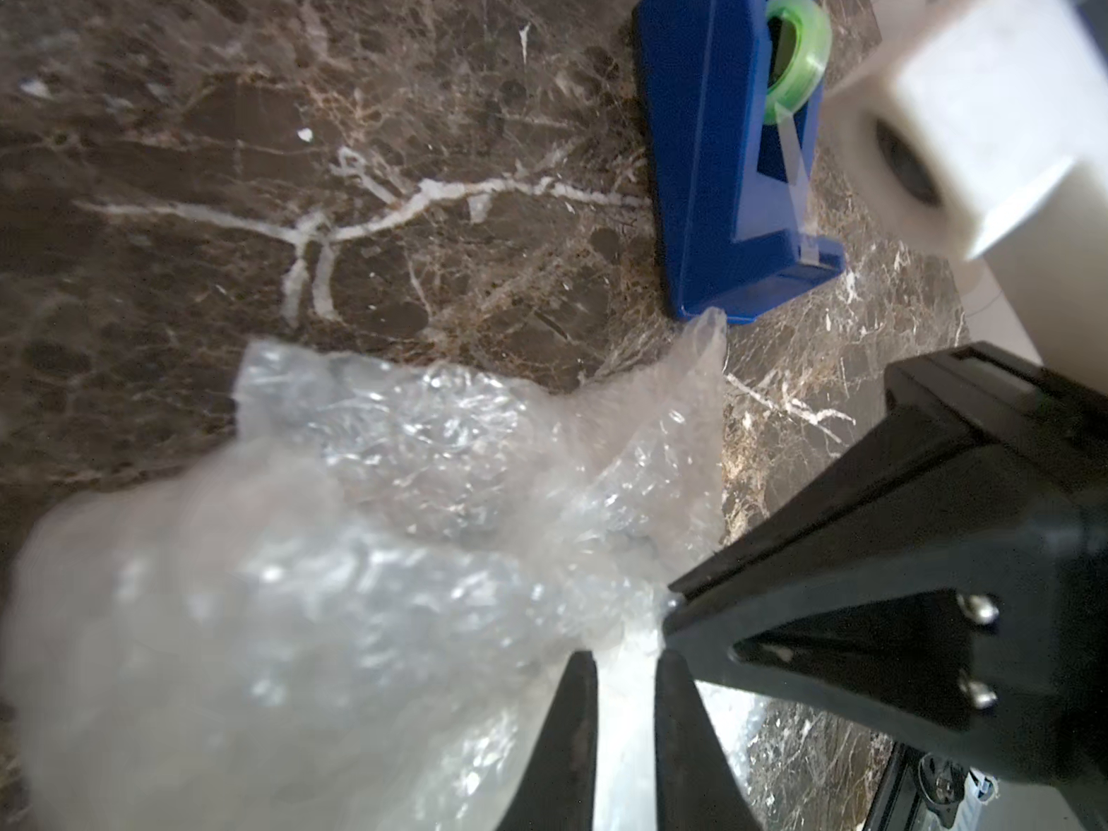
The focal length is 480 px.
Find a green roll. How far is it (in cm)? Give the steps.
Pixel: (798, 20)
Edges: (773, 56), (829, 57)
Size in pixels = sqrt((829 - 773)^2 + (57 - 56)^2) = 56 px
Actual size: about 2.2 cm
Depth = focal length * actual size / size in pixels = 480 * 2.2 / 56 = 18.9 cm
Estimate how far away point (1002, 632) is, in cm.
8.5
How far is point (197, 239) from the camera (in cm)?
12.9
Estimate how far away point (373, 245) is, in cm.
15.6
